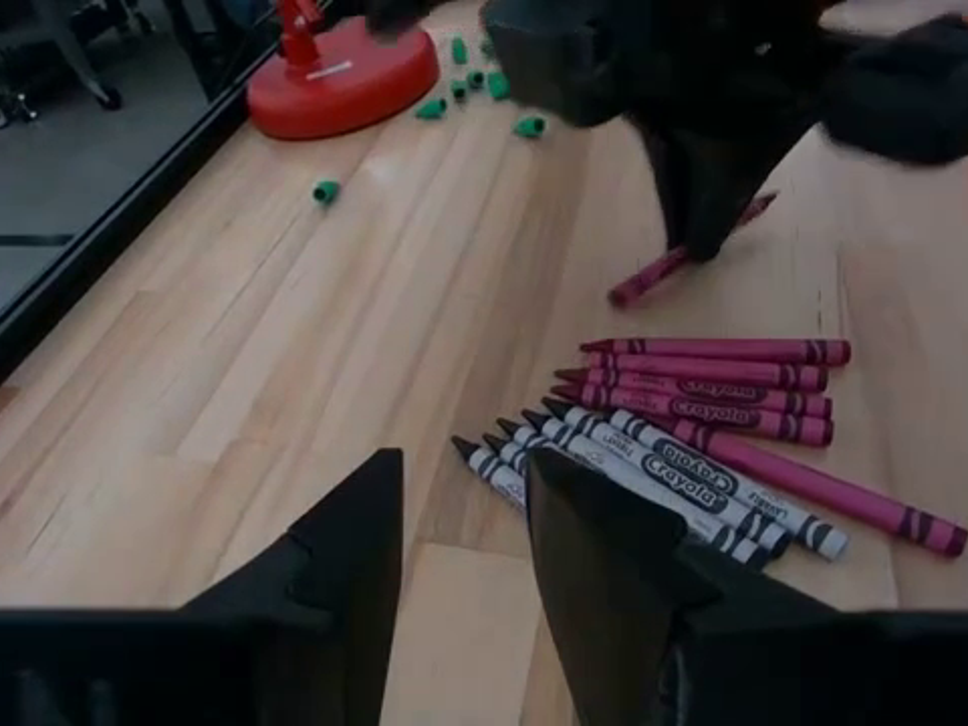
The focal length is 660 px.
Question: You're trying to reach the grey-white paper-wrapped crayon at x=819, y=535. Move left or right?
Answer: Right

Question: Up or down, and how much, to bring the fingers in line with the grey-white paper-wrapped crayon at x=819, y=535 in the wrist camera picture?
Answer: Down by 5.2 cm

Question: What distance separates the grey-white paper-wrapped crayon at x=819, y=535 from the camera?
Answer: 18.4 cm

